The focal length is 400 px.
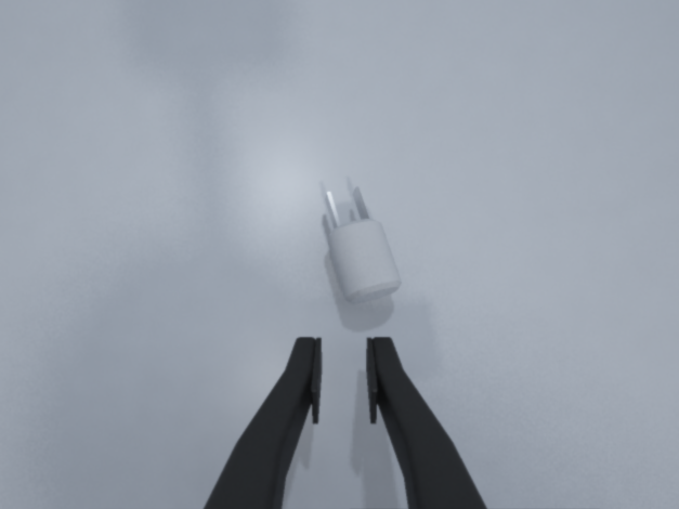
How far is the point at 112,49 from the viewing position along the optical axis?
7.52 inches

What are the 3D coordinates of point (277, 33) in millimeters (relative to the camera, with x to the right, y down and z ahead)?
(-32, -117, 213)

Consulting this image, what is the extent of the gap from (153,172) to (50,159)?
0.04 m

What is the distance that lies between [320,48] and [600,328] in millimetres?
195

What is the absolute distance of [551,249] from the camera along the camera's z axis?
19.4 centimetres

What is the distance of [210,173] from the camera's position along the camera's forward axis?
17.7 cm

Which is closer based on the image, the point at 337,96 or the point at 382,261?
the point at 382,261

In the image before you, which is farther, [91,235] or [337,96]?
[337,96]

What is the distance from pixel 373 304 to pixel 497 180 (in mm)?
94

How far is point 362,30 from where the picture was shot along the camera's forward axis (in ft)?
0.73

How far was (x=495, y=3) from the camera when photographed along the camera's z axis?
0.829ft

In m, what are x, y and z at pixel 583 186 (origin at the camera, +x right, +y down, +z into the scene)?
(0.128, -0.035, 0.211)

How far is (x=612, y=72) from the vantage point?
249 mm

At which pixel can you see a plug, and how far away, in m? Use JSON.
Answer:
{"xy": [362, 255], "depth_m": 0.153}

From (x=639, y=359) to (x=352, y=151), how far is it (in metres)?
0.16

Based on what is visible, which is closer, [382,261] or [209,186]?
[382,261]

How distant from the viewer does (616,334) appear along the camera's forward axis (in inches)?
7.22

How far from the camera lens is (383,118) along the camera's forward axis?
0.20 meters
